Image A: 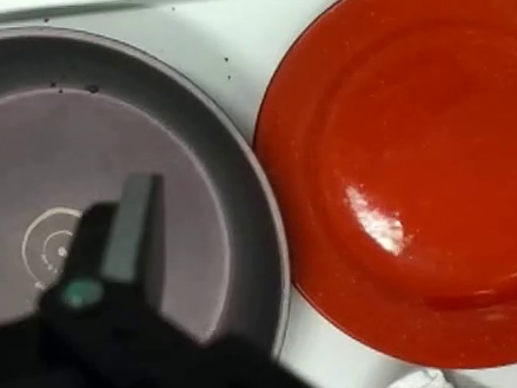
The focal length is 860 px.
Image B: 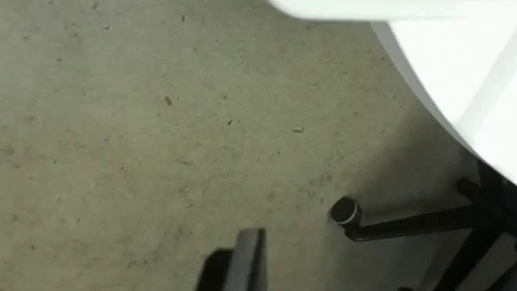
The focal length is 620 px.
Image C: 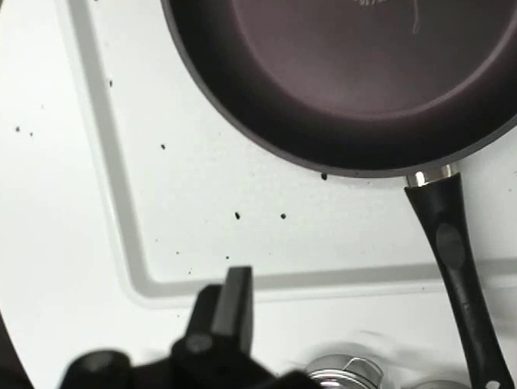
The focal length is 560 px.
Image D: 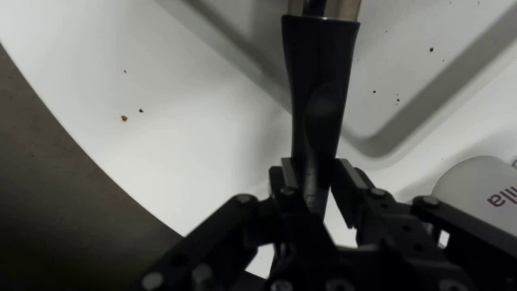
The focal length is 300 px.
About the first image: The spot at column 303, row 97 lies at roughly 543 millimetres from the camera.
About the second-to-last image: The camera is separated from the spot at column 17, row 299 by 606 millimetres.
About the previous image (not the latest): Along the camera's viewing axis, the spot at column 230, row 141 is 501 millimetres out.
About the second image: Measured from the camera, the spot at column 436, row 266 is 1551 millimetres away.
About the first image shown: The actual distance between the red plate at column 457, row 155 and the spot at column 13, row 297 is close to 313 millimetres.
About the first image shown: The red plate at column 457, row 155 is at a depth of 547 millimetres.
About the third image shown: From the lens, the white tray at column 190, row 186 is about 521 millimetres away.
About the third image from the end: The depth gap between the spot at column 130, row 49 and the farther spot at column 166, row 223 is 169 millimetres.
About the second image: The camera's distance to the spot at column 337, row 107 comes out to 1200 millimetres.
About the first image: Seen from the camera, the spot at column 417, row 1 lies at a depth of 526 millimetres.
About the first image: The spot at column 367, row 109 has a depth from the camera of 547 millimetres.
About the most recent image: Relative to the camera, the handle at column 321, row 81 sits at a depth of 144 millimetres.
